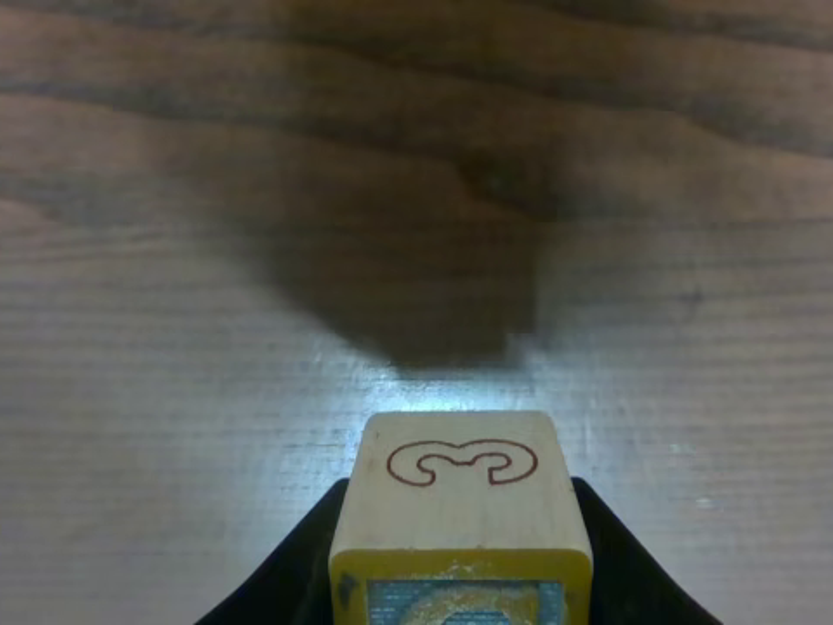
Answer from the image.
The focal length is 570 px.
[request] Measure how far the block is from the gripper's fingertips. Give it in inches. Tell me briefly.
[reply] Approximately 1.1 in.
